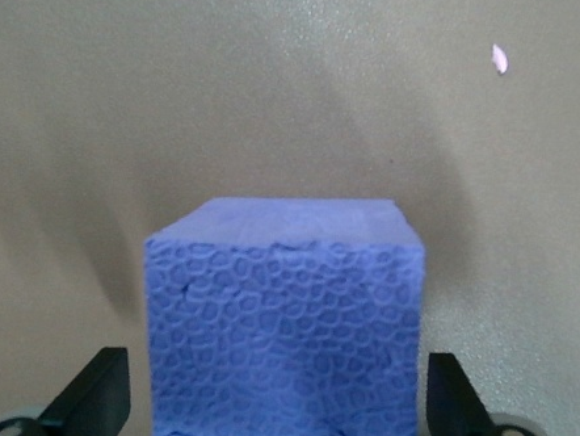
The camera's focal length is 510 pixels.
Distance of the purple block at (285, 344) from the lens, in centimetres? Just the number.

11

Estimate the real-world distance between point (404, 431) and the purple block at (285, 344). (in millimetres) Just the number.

32

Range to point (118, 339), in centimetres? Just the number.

18

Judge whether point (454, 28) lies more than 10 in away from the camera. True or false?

False

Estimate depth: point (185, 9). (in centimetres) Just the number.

16

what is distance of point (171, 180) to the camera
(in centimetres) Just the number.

17

